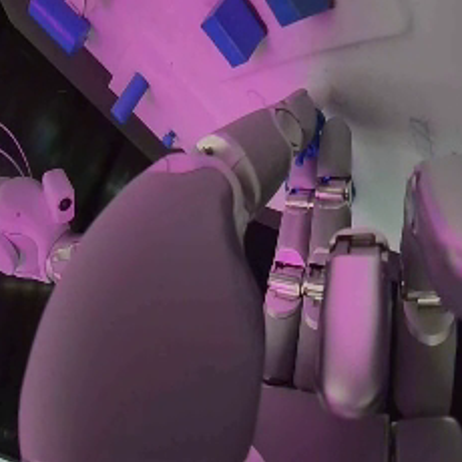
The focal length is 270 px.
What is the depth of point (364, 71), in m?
0.10
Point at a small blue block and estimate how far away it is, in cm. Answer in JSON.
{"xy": [234, 25], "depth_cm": 10.0}
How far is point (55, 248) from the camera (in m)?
0.32
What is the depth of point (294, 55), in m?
0.11
